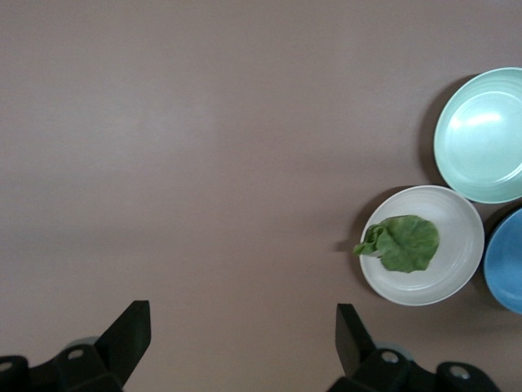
Input: Exercise: find the lateral displacement from the fingertips to the lettuce @ 401,242. Answer in m. No need to be exact. Number only. Positive means right.
Output: 0.23
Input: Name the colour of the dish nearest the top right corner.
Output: It is a pale mint green.
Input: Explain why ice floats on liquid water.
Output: Ice floats because water expands as it freezes, making it less dense than the liquid.
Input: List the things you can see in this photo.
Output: Three round dishes, a green leaf, gripper fingers
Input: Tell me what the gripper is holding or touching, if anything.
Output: The gripper isn't holding or touching anything.
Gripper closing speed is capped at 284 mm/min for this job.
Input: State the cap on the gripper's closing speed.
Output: 284 mm/min
